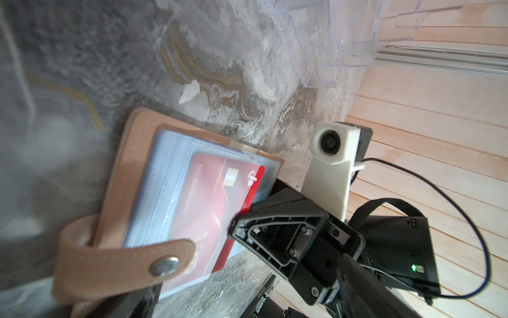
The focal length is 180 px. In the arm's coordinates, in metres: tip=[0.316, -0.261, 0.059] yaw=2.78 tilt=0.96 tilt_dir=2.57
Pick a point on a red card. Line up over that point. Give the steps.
Red card: pixel (217, 198)
Spot straight below the gripper: (202, 232)
Gap right in the picture ≈ 0.014 m
Gap up in the picture ≈ 0.016 m
Picture right, in the arm's axes = (cos(yaw), sin(yaw)) = (cos(2.78), sin(2.78)) = (-0.935, 0.354)
Picture up, in the arm's axes = (-sin(yaw), cos(yaw)) = (-0.354, -0.935)
Move = gap right * picture right + gap up * picture up = 0.014 * (-0.935, 0.354) + 0.016 * (-0.354, -0.935) = (-0.019, -0.010) m
Goal = tip + move = (0.316, -0.261) + (-0.019, -0.010) = (0.297, -0.271) m
Length of the move = sqrt((-0.019)^2 + (-0.010)^2) = 0.021 m
Lined up already (within 0.02 m)? 0.021 >= 0.02, so no
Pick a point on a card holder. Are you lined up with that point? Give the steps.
Card holder: pixel (129, 165)
Spot straight below the gripper: (202, 232)
Gap right in the picture ≈ -0.020 m
Gap up in the picture ≈ 0.058 m
Picture right, in the arm's axes = (cos(yaw), sin(yaw)) = (cos(2.78), sin(2.78)) = (-0.935, 0.354)
Picture up, in the arm's axes = (-sin(yaw), cos(yaw)) = (-0.354, -0.935)
Move = gap right * picture right + gap up * picture up = -0.020 * (-0.935, 0.354) + 0.058 * (-0.354, -0.935) = (-0.002, -0.061) m
Goal = tip + move = (0.316, -0.261) + (-0.002, -0.061) = (0.314, -0.322) m
Length of the move = sqrt((-0.002)^2 + (-0.061)^2) = 0.061 m
Lined up (within 0.02 m)? 0.061 >= 0.02, so no
